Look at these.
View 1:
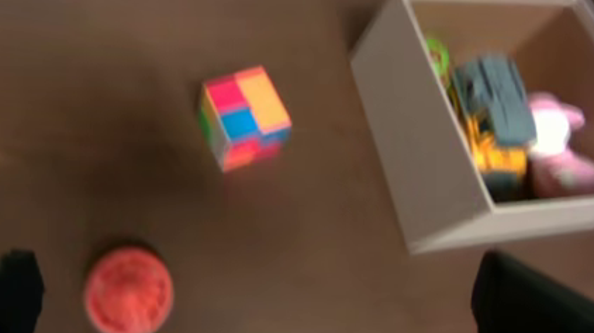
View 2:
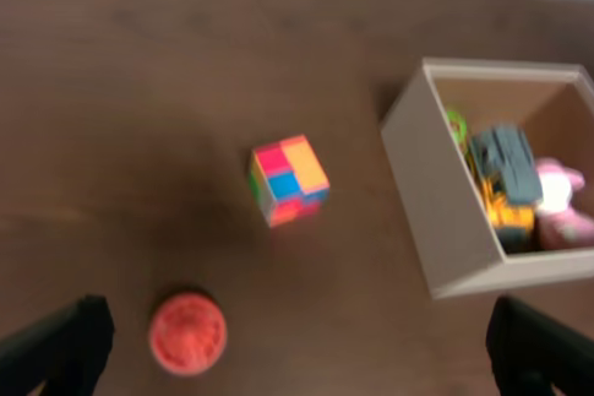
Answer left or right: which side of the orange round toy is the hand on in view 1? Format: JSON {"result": "right"}
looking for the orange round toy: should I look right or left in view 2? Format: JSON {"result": "left"}
